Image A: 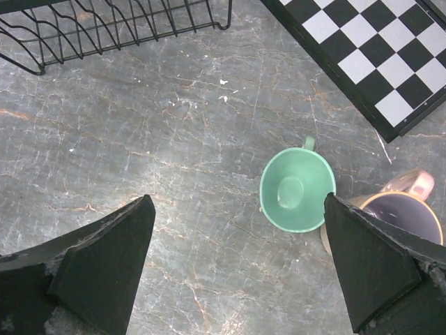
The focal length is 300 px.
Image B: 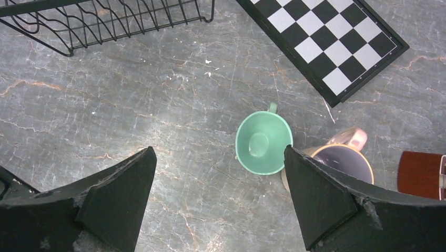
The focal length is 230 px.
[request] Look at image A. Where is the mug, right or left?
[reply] right
